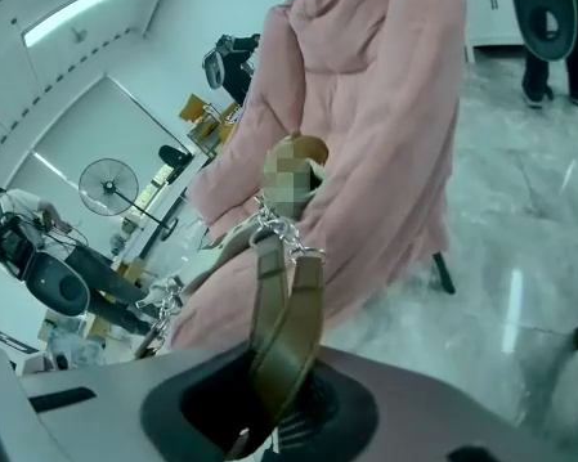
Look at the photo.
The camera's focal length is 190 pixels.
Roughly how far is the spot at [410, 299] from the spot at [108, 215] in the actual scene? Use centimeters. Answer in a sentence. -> The straight-line distance between the spot at [410, 299] and the spot at [108, 215] is 342.2 cm.
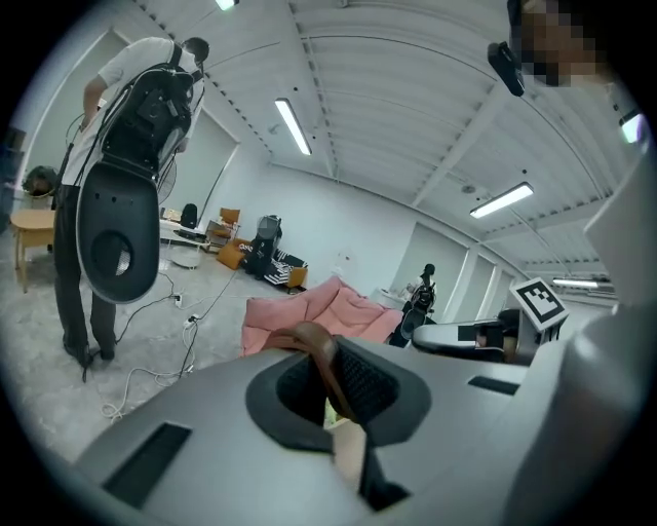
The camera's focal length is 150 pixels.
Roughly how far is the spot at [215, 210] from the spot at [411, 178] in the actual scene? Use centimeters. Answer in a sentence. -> The straight-line distance between the spot at [215, 210] and the spot at [411, 178] is 412.4 cm.
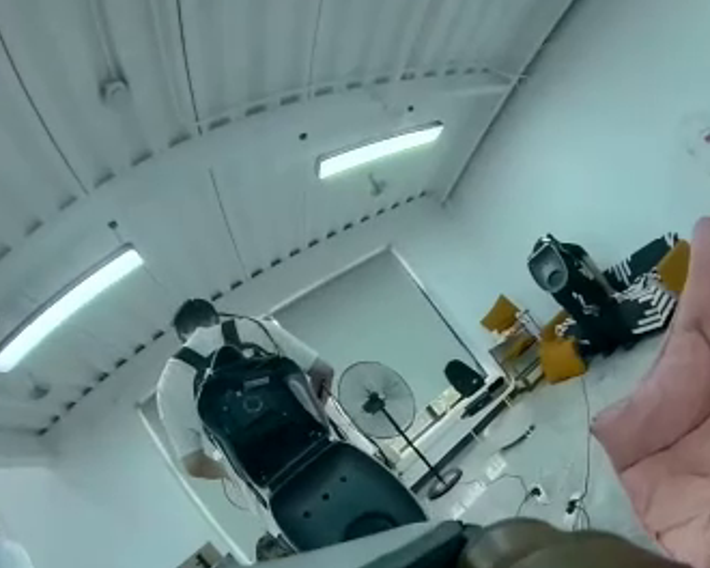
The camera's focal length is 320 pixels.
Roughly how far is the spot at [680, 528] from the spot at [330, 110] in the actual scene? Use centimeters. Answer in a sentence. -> The straight-line distance between the spot at [680, 528] and the spot at [330, 110] is 285.3 cm.
